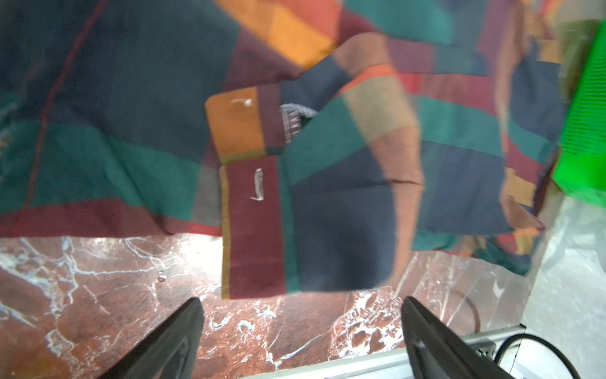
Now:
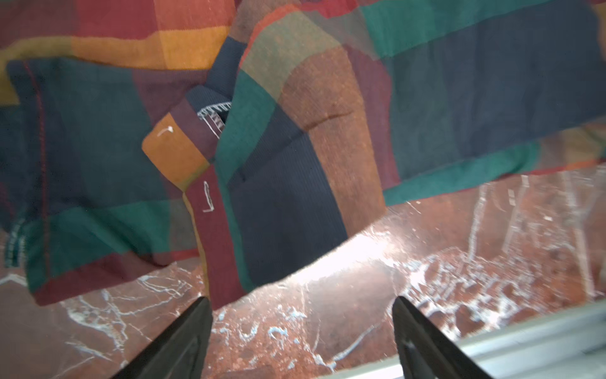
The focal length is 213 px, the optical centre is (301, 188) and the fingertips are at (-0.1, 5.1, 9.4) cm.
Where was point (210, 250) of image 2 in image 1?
[250, 239]
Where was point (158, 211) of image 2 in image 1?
[187, 173]
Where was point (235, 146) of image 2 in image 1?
[310, 155]
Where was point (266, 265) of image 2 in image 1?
[320, 277]
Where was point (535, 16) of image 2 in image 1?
[489, 161]
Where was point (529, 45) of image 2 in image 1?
[480, 177]
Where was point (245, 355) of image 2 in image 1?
[206, 344]
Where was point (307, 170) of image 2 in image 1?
[383, 214]
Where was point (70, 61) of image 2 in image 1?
out of view
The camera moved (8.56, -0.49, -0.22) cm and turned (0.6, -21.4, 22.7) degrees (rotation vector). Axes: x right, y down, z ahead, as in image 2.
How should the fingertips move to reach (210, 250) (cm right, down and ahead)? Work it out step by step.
In image 1: (250, 239)
Lens distortion: small
Without the rotation = (250, 239) rotated by (-0.6, 21.4, -22.7) degrees = (353, 241)
Parallax in x = 353 - 210 = 143 px
Pixels from centre = 353 - 301 = 52 px
Depth = (focal length × move right - pixels from centre × move ahead) / parallax = (213 × 8.56 - 52 × (-0.22)) / 143 = (1823.28 - (-11.44)) / 143 = 1834.72 / 143 = 12.8 cm
Right of the camera ≈ -5.5 cm
Down from the camera ≈ 3.5 cm
Offset = (right, down, depth) - fingertips = (-5.5, 3.5, 12.8) - (-0.1, 5.1, 9.4) = (-5.4, -1.6, 3.4) cm
If I closed now, would that point be between the fingertips? no
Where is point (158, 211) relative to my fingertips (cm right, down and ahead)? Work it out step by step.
In image 1: (187, 173)
Lens distortion: small
Without the rotation = (187, 173) rotated by (-0.6, 21.4, -22.7) degrees = (277, 202)
Parallax in x = 277 - 158 = 119 px
Pixels from centre = 277 - 301 = -24 px
Depth = (focal length × move right - pixels from centre × move ahead) / parallax = (213 × 8.56 - (-24) × (-0.22)) / 119 = (1823.28 - 5.28) / 119 = 1818 / 119 = 15.3 cm
Right of the camera = (x - centre x) × depth / focal length = (158 - 301) × 15.3 / 213 = -10.3 cm
Down from the camera = (y - centre y) × depth / focal length = (211 - 188) × 15.3 / 213 = 1.7 cm
Offset = (right, down, depth) - fingertips = (-10.3, 1.7, 15.3) - (-0.1, 5.1, 9.4) = (-10.2, -3.4, 5.9) cm
If I closed now, would that point be between the fingertips? no
